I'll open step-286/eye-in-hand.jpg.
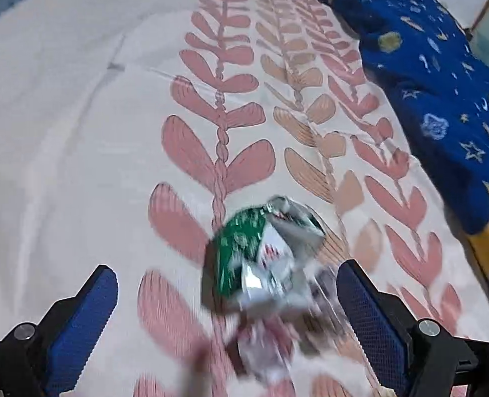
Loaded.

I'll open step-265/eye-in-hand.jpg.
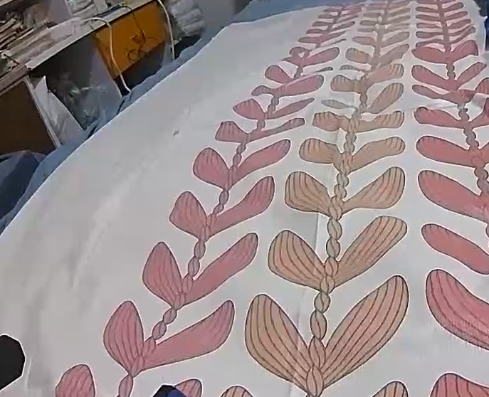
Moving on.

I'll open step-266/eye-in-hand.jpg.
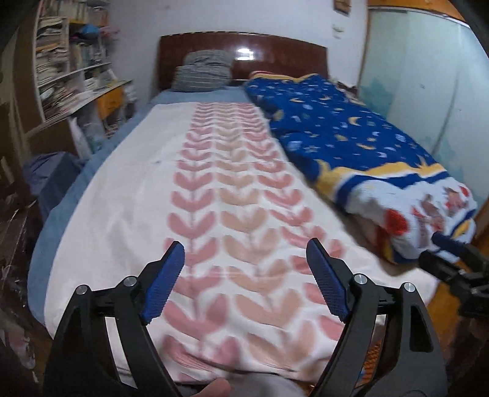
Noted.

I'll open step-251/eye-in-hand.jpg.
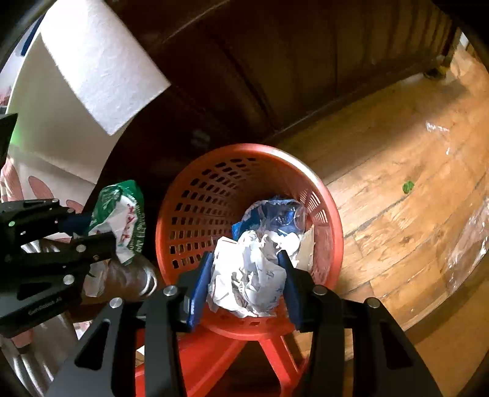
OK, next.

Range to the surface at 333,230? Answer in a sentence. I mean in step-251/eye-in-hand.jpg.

The surface at 333,230 is at a depth of 186 millimetres.

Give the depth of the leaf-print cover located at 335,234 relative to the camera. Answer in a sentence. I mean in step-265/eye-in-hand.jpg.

The leaf-print cover located at 335,234 is at a depth of 310 millimetres.

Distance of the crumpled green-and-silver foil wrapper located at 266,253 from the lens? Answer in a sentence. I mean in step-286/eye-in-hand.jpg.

Measured from the camera, the crumpled green-and-silver foil wrapper located at 266,253 is 199 millimetres away.

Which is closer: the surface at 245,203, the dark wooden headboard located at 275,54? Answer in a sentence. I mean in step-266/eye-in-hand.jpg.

Comparing how far the surface at 245,203 and the dark wooden headboard located at 275,54 are from the camera, the nearer is the surface at 245,203.

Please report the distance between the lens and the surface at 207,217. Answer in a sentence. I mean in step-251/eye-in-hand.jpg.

The surface at 207,217 lies at roughly 354 millimetres from the camera.

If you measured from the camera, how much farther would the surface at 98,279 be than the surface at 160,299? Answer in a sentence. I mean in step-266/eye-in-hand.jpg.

The surface at 98,279 is more remote from the camera than the surface at 160,299 by 180 millimetres.

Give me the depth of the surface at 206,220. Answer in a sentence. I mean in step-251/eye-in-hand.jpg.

The distance from the camera to the surface at 206,220 comes out to 354 millimetres.

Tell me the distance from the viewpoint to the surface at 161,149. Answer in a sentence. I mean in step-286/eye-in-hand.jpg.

Seen from the camera, the surface at 161,149 lies at a depth of 244 millimetres.

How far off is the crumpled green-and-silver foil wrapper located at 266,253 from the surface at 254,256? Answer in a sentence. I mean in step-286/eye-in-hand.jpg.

Taking depth into account, the surface at 254,256 and the crumpled green-and-silver foil wrapper located at 266,253 are 9 millimetres apart.

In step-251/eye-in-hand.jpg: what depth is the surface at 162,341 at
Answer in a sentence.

The surface at 162,341 appears at a camera distance of 47 millimetres.

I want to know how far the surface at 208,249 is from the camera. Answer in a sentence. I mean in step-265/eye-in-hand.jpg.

The distance between the lens and the surface at 208,249 is 352 millimetres.

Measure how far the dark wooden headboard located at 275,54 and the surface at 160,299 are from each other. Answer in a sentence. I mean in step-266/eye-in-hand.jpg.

Measured point to point, the dark wooden headboard located at 275,54 and the surface at 160,299 are 2104 millimetres apart.

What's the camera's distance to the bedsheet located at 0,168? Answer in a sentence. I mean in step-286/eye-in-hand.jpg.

In camera coordinates, the bedsheet located at 0,168 has a depth of 177 millimetres.

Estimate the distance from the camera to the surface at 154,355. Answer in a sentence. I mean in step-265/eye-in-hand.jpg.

The distance from the camera to the surface at 154,355 is 273 millimetres.

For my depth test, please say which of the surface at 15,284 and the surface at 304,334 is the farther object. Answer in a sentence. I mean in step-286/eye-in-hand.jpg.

Between the surface at 15,284 and the surface at 304,334, the more distant from the lens is the surface at 304,334.

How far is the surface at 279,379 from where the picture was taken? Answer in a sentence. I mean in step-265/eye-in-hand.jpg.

The camera sees the surface at 279,379 at a depth of 225 millimetres.

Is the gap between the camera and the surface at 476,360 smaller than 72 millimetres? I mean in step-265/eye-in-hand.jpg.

no

